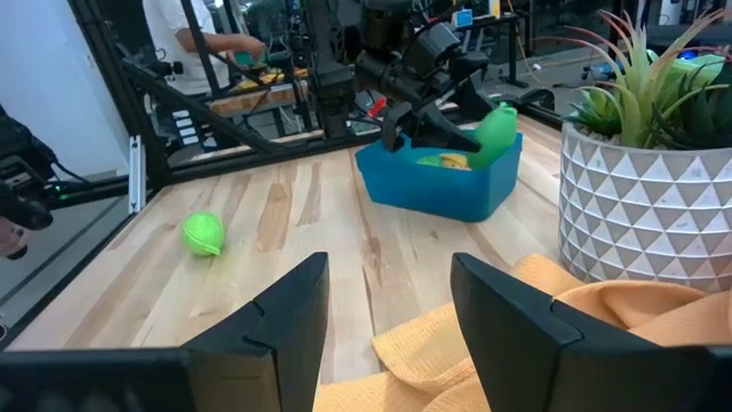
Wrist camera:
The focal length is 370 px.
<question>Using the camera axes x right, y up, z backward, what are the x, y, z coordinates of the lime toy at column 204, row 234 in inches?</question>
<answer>(-7.7, -1.4, -17.8)</answer>
